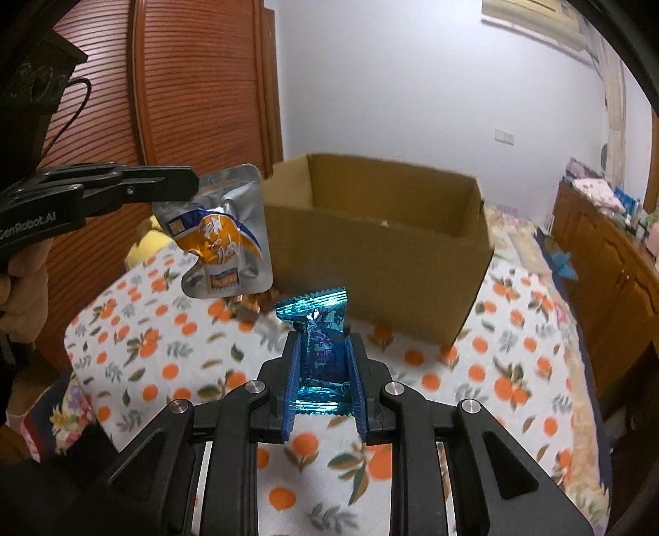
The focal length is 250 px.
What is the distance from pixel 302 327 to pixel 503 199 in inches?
88.16

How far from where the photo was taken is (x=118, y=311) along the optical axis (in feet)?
0.939

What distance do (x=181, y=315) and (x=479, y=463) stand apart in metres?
0.328

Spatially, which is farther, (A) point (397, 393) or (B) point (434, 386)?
(B) point (434, 386)

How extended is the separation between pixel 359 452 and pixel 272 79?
2419mm

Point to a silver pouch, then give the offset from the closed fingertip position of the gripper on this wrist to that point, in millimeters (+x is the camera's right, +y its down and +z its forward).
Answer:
(224, 243), offset (-63, -55, 21)

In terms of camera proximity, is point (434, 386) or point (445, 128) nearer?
point (434, 386)

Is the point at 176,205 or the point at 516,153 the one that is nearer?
the point at 176,205

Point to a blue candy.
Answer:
(321, 346)

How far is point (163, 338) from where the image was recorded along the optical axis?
9.96 inches

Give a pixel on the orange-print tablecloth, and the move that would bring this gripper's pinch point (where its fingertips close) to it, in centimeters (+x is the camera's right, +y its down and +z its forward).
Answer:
(514, 388), offset (19.2, 7.9, 5.2)

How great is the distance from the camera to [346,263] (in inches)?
9.24

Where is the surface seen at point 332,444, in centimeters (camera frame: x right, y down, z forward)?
(0.7, 13.5, 16.8)

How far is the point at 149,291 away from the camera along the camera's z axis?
32.3 cm

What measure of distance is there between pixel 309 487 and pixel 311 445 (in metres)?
0.037

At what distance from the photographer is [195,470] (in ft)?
0.164

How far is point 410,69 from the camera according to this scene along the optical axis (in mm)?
1381

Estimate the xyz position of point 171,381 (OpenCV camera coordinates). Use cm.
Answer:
(-15.5, 11.0, 20.9)

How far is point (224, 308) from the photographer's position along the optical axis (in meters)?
0.295

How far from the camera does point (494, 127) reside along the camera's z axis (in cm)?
136.2
